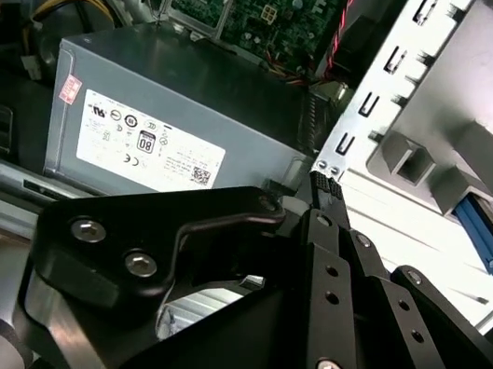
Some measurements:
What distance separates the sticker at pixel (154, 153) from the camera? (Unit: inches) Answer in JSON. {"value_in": 8.1}
